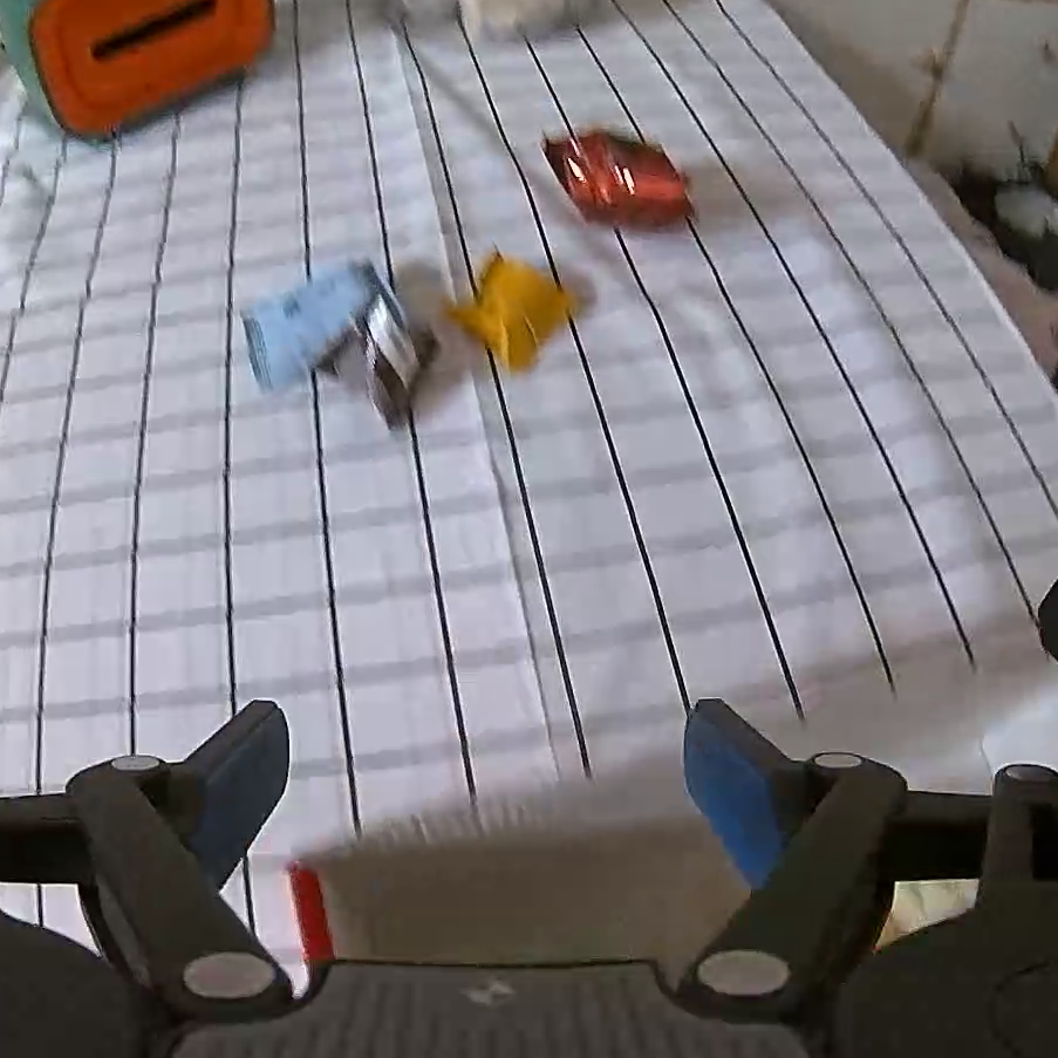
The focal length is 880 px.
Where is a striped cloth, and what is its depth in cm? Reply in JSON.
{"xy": [379, 572], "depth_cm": 39.0}
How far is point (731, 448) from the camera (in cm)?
42.4
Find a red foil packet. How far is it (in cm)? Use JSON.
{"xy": [620, 178], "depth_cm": 44.7}
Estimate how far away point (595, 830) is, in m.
0.327
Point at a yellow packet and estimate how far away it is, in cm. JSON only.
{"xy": [516, 306], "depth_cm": 44.8}
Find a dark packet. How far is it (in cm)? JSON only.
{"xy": [398, 366], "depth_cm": 41.6}
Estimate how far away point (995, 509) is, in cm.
40.2
